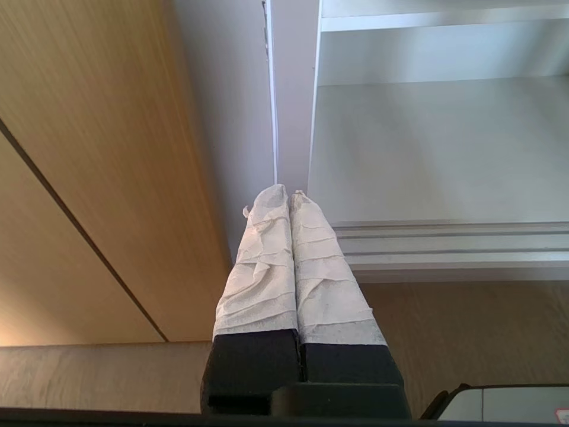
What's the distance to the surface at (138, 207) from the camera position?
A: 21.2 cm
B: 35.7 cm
B: 35.7 cm
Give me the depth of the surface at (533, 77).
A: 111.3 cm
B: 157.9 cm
A: 111.3 cm
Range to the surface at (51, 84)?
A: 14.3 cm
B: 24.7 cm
B: 24.7 cm
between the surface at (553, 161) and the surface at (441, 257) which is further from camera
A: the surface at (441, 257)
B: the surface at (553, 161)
B: the surface at (553, 161)
